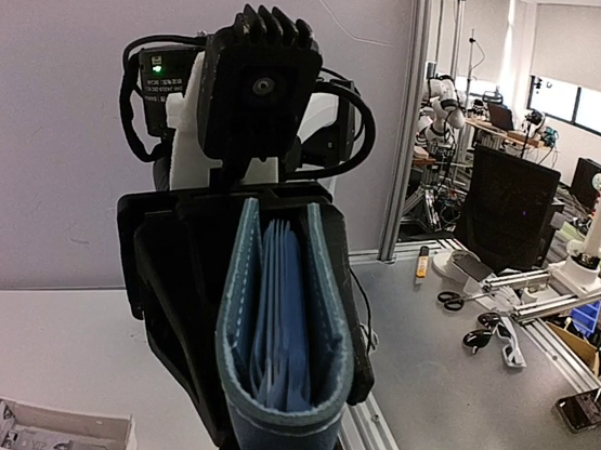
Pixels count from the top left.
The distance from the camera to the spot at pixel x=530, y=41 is 4.3 m.
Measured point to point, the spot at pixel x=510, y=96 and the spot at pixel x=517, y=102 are 0.2 m apart.
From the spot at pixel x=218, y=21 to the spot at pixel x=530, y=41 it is 5.6 m.
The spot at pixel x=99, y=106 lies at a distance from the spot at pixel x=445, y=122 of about 2.1 m.
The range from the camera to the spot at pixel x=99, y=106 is 0.6 m.
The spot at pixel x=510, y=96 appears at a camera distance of 4.6 m.
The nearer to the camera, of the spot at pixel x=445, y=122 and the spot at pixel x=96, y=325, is the spot at pixel x=96, y=325.
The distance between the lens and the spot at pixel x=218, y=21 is 0.6 m.
